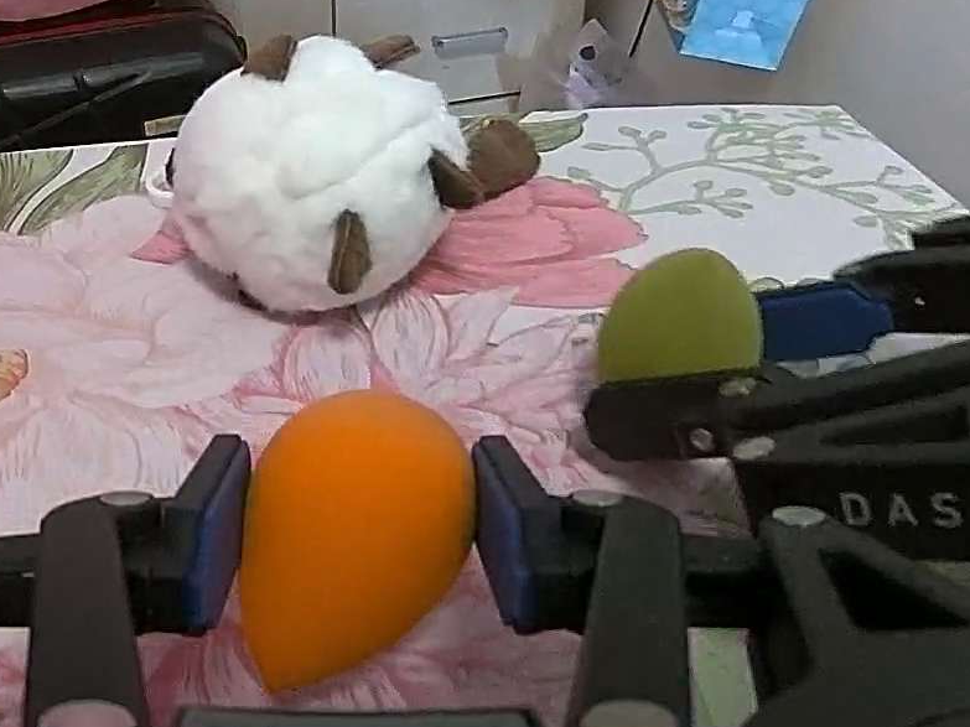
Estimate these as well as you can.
Moving from the white plush toy to the green sponge at pixel <675, 313>, does the horizontal pixel coordinate increase?
yes

Treated as a south-up map, would the green sponge at pixel <675, 313> lie to the north of the white plush toy?
yes

Pulled directly away from the camera, would the orange egg-shaped sponge at pixel <347, 531> lead the way ahead of the white plush toy?
no

As the camera sees it, on which side, right or left, is the green sponge at pixel <675, 313> free to be touched without a sideways swipe also catching the white plush toy?
right

If you rotated this photo by 180 degrees, would the white plush toy be the lower of the two, compared with the green sponge at pixel <675, 313>?
yes

